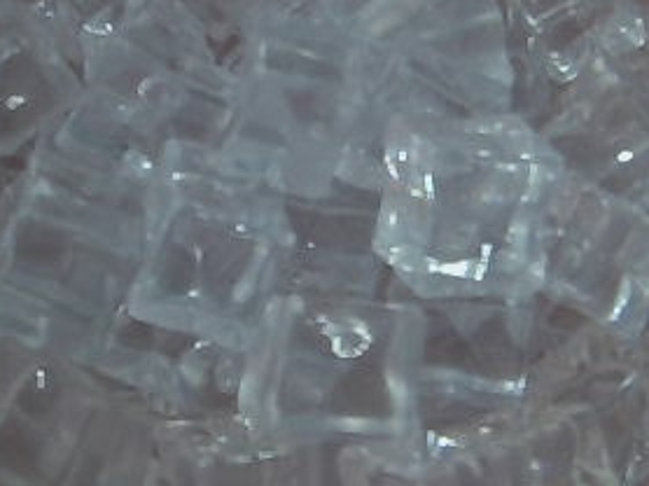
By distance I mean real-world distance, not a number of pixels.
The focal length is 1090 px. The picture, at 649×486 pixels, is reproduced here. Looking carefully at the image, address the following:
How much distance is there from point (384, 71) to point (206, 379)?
65mm

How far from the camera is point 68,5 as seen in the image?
0.198 m

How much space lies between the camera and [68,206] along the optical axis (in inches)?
6.87

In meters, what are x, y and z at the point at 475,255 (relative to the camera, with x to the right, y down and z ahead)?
(0.024, 0.002, 0.181)

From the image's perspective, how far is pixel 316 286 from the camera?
17.8cm

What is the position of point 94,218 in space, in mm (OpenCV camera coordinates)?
(-38, -4, 175)

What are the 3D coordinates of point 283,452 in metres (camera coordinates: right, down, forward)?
(-0.006, 0.031, 0.162)

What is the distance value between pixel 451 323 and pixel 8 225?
0.241 feet

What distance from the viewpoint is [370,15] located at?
7.78 inches

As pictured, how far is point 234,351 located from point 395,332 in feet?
0.083

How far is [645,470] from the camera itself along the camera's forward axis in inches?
6.62

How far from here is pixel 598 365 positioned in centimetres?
17.8

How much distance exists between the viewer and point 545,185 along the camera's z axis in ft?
0.600

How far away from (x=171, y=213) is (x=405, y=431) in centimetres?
5.1

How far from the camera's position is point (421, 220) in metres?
0.183

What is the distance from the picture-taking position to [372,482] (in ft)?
0.526

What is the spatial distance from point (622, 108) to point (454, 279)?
47 millimetres

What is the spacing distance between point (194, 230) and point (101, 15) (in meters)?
0.051
